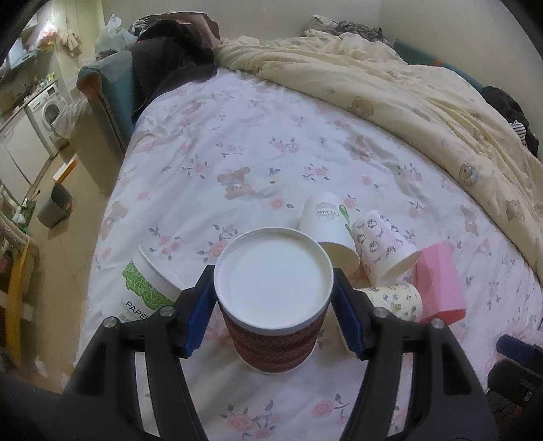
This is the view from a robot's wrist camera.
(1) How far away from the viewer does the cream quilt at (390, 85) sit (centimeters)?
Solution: around 44.0cm
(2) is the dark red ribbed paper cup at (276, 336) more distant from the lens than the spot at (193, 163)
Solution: no
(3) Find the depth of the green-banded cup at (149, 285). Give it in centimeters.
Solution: around 15.0cm
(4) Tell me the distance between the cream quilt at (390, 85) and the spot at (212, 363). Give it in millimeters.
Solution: around 714mm
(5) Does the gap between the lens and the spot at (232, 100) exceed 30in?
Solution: no
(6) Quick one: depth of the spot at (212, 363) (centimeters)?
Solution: around 16.2cm
